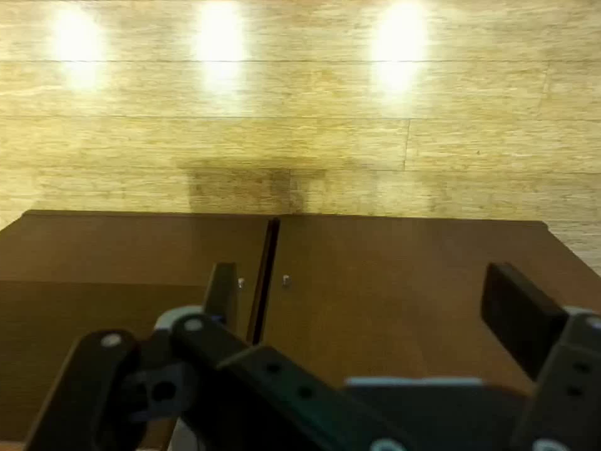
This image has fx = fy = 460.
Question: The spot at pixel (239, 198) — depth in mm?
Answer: 1274

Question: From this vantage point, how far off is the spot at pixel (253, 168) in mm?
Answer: 1236

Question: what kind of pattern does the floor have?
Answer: Light wood-grain planks

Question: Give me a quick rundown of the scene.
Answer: Looking down past a black gripper at dark brown wooden panels, split by a dark gap with a small metallic fitting on either side. Beyond them is a light plank floor with three bright light reflections.

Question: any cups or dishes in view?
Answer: No, none

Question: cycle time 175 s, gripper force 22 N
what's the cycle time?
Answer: The cycle time is 175 s.

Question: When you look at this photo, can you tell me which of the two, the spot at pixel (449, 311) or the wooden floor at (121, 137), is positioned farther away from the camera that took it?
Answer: wooden floor at (121, 137)

